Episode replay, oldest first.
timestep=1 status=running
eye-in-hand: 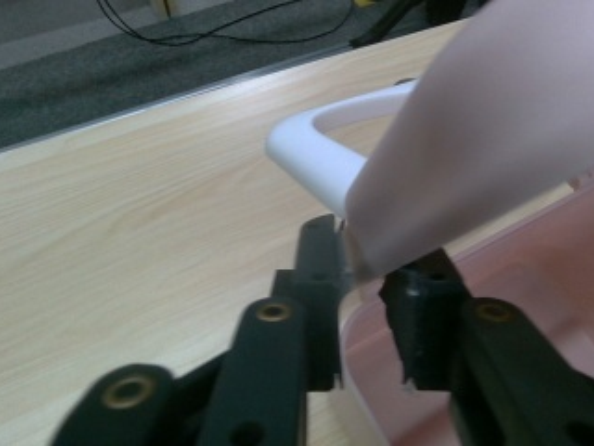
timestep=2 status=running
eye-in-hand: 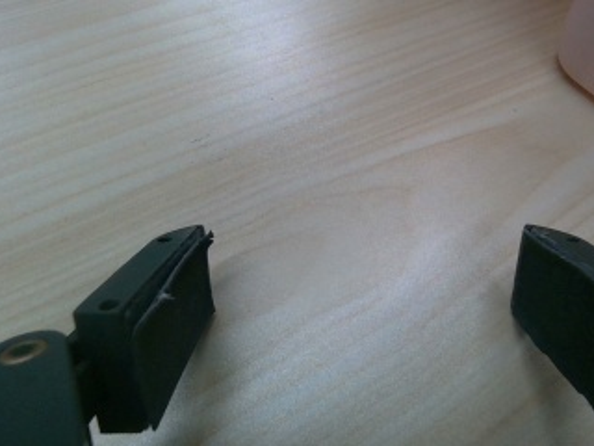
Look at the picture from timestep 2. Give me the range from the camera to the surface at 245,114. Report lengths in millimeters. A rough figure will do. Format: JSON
{"result_mm": 138}

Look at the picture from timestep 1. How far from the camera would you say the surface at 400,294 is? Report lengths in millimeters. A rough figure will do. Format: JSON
{"result_mm": 87}

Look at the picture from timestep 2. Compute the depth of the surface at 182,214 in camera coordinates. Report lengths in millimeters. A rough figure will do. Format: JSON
{"result_mm": 120}

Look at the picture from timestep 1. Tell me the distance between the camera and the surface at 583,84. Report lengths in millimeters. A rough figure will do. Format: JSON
{"result_mm": 51}

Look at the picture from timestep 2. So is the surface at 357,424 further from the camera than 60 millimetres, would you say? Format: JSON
{"result": true}

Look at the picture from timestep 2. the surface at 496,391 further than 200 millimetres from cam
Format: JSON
{"result": false}

